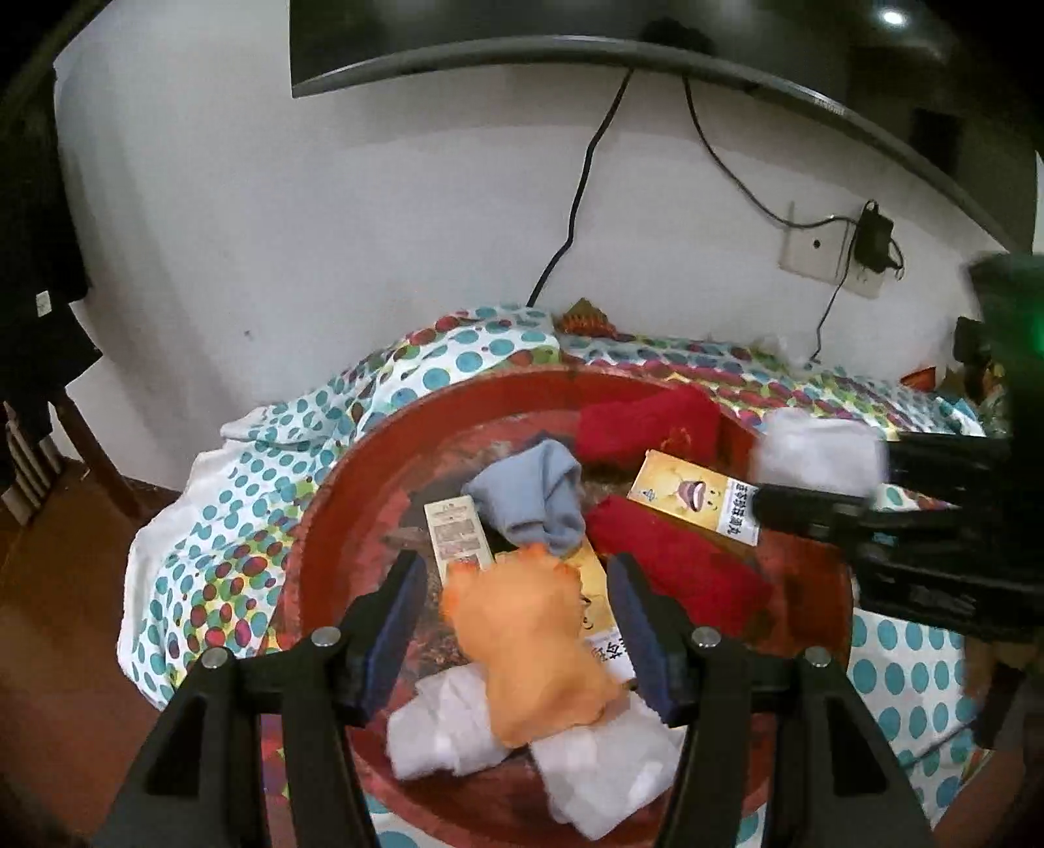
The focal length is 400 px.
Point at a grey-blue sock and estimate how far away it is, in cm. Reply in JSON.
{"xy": [539, 499], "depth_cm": 18.1}
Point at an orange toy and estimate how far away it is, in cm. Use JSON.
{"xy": [532, 643], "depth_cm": 12.4}
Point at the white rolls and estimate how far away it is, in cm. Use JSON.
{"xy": [451, 725], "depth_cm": 13.3}
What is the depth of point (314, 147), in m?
0.324
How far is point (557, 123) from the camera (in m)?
0.300
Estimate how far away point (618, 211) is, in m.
0.358
